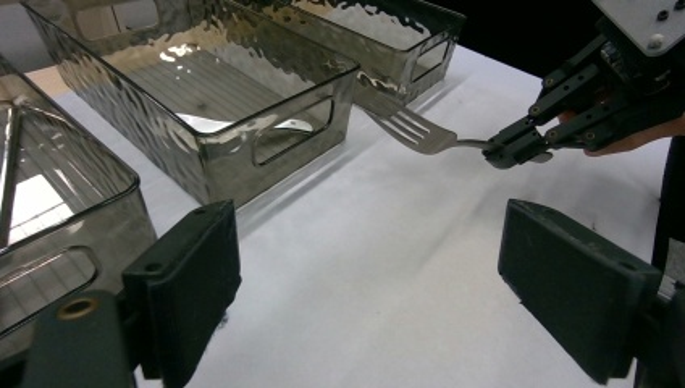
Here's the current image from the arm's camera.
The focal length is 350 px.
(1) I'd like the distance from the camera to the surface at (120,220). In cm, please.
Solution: It's 17.3 centimetres away.
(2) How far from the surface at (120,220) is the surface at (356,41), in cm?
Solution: Best guess: 26.3 centimetres.
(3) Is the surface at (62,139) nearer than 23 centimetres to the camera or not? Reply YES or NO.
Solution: NO
